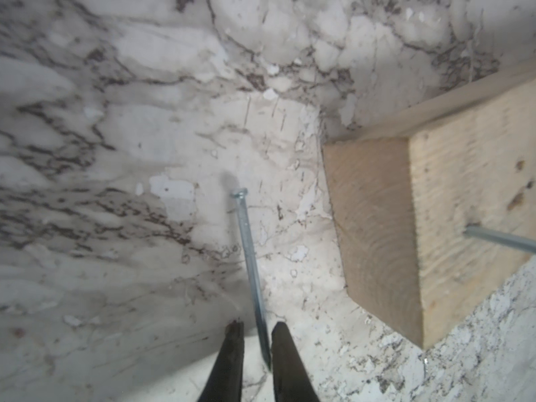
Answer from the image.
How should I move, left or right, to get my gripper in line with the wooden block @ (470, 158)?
right
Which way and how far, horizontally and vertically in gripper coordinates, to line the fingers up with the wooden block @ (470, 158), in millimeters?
right by 73, up by 67
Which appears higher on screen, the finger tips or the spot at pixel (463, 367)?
the finger tips
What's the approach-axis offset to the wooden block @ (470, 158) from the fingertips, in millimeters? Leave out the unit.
13
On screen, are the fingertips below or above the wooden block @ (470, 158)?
below
